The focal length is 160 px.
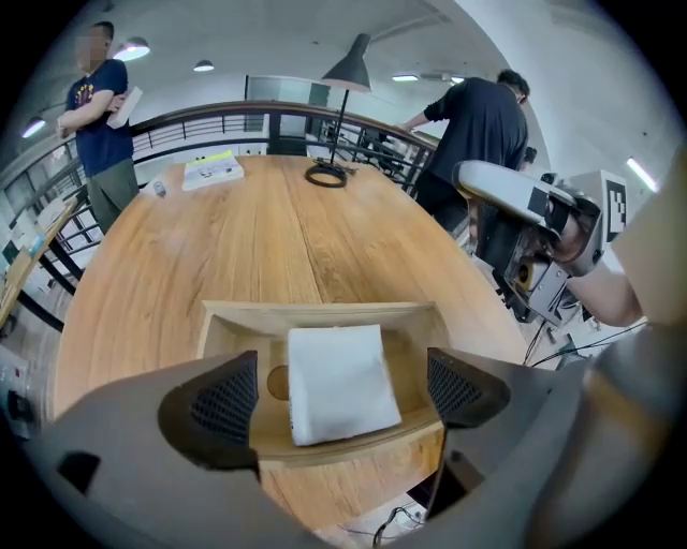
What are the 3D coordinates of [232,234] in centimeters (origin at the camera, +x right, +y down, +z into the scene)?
(-20.7, -7.4, 26.4)

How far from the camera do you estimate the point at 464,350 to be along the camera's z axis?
0.23m

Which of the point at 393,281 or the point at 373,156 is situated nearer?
the point at 393,281

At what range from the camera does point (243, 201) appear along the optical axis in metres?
0.34

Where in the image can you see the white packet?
[334,380]

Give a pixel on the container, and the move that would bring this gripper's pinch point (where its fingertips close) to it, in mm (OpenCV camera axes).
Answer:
[322,311], offset (-27, -19, 34)

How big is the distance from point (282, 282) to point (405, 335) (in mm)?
188

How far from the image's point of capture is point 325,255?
28.4cm

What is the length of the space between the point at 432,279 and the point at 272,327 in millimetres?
307

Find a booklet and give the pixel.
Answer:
(212, 168)

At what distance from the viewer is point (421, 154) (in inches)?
48.06

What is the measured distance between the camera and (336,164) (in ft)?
1.91

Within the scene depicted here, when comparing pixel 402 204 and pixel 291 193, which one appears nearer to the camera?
pixel 291 193

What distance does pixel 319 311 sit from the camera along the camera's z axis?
0.14 metres

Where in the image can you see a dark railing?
(215, 114)

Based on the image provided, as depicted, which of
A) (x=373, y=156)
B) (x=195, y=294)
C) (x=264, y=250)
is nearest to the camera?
(x=195, y=294)

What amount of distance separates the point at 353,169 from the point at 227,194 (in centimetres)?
49.1

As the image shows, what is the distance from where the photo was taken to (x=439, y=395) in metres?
0.07

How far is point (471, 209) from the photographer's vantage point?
5.09 inches

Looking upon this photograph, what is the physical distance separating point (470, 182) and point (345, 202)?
0.37 m

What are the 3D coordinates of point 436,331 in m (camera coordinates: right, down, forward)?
(0.104, 0.065, 0.162)
